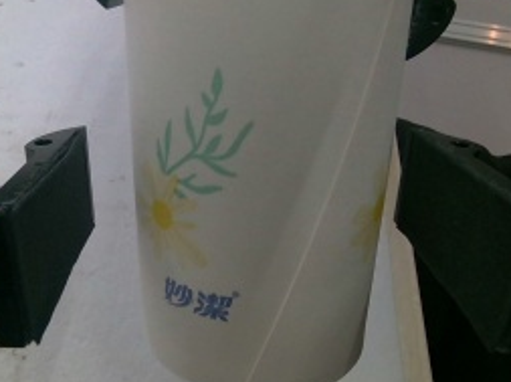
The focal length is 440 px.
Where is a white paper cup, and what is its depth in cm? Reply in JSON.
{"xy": [269, 11], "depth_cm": 6.1}
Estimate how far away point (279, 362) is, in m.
0.080
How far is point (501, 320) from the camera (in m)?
0.068
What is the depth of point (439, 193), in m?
0.086
